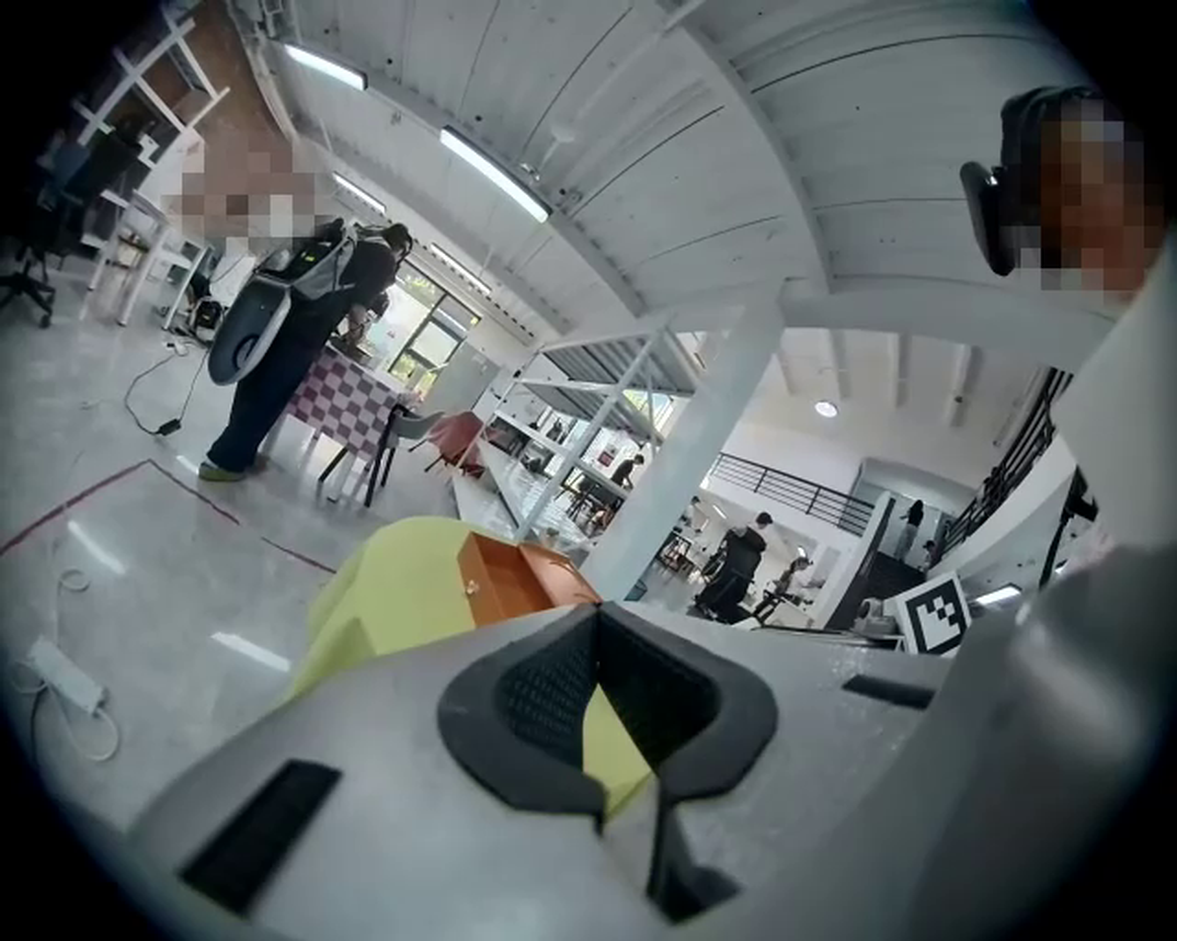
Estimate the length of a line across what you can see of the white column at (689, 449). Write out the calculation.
Physical span ≈ 28.8 cm
Opposite edges: (670, 437), (710, 462)
Span in pixels = √((710 - 670)² + (462 - 437)²) = 47 px
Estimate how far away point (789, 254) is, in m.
1.43
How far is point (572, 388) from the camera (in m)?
1.88
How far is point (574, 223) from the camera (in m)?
2.29
